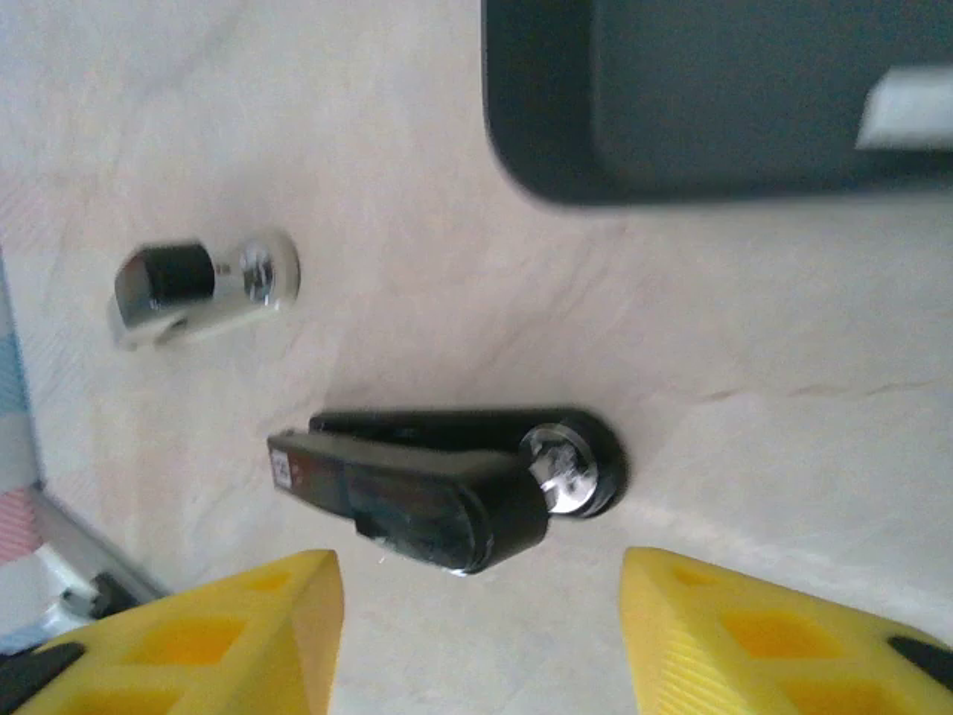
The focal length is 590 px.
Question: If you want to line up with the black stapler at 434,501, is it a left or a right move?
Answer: left

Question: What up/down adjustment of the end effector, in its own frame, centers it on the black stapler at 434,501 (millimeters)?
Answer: down by 28 millimeters

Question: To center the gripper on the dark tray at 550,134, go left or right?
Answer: right

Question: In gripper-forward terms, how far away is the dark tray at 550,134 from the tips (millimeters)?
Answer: 97 millimeters

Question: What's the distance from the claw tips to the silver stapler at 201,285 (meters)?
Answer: 0.199 meters

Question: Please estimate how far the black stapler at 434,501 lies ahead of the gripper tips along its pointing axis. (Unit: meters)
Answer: 0.052 meters

